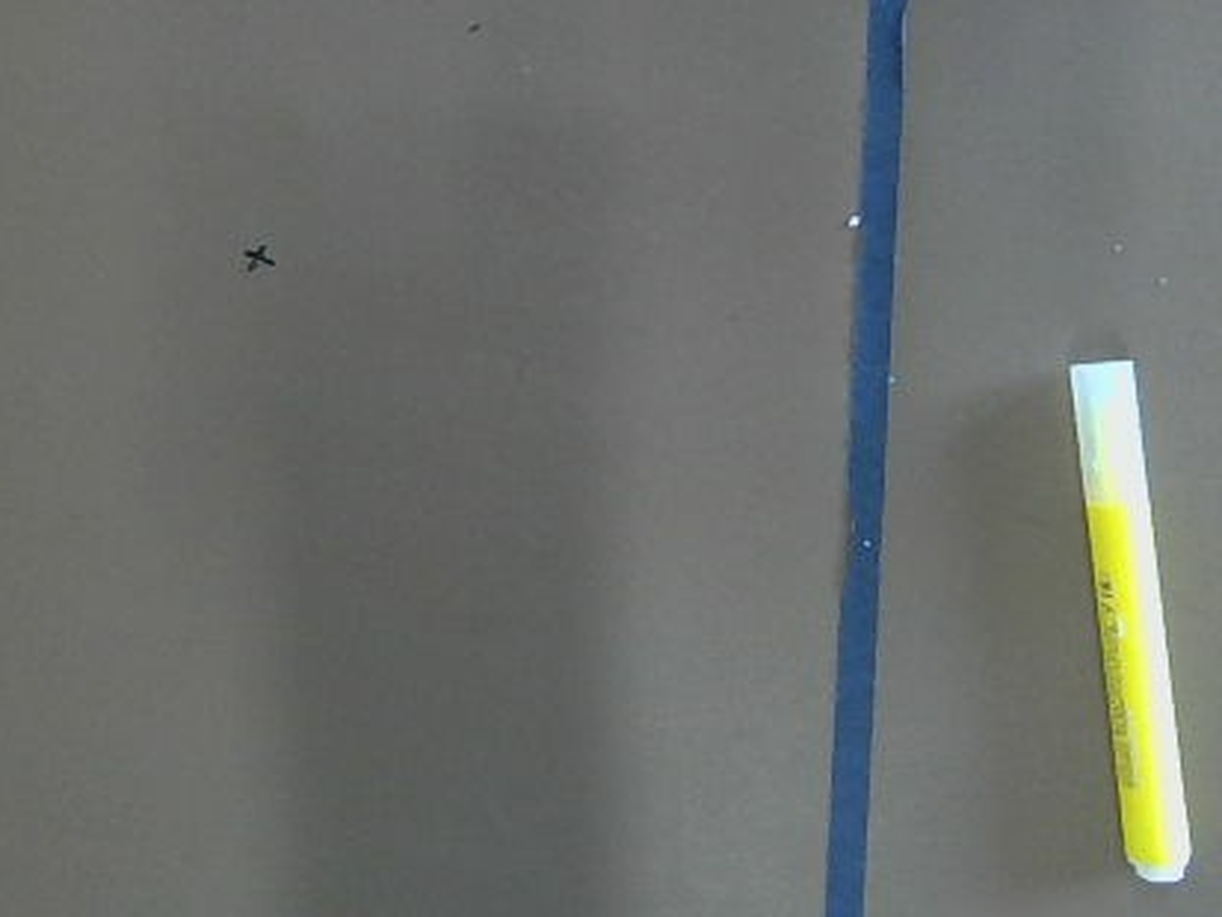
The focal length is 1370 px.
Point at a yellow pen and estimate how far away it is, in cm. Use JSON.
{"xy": [1131, 616], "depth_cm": 34.7}
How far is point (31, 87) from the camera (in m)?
0.373
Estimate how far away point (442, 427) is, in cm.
36.7
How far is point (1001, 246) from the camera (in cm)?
35.7
